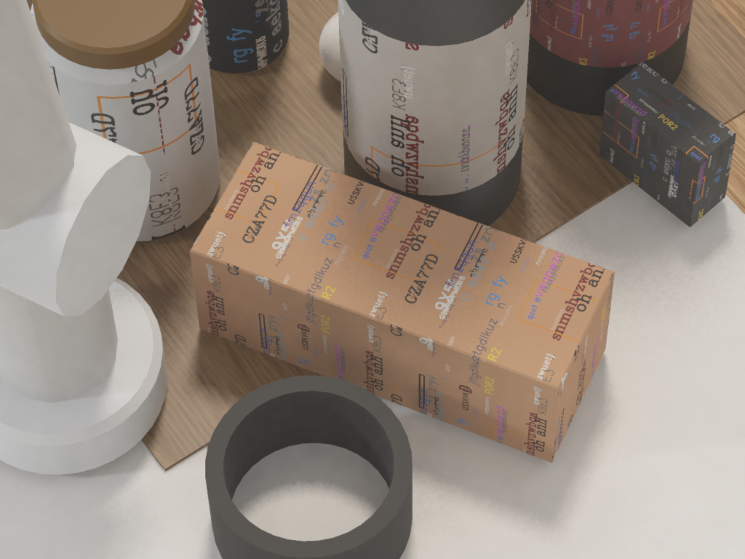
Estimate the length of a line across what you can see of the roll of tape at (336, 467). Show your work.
Actual size ≈ 9.2 cm
Edge pixels: (205, 467), (412, 467)
Apparent size = 412 − 205 = 207 px
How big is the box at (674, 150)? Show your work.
Actual size ≈ 7.7 cm
Edge pixels: (605, 95), (725, 191)
Apparent size = √((725 − 605)² + (191 − 95)²) = 154 px
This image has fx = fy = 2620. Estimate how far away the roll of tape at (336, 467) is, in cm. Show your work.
Distance = focal length × actual size / apparent size = 2620 × 9.2 / 207 = 116.4 cm
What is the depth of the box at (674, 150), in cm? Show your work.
Distance = focal length × actual size / apparent size = 2620 × 7.7 / 154 = 131.0 cm
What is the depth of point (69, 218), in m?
1.06
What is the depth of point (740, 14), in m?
2.52
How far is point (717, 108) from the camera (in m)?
1.32
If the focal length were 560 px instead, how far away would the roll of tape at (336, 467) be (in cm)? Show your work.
Distance = focal length × actual size / apparent size = 560 × 9.2 / 207 = 24.9 cm
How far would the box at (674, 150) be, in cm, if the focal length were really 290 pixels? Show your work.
Distance = focal length × actual size / apparent size = 290 × 7.7 / 154 = 14.5 cm
